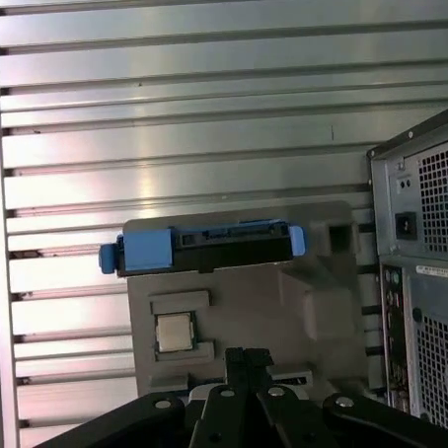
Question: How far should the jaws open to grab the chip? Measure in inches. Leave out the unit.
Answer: 1.3

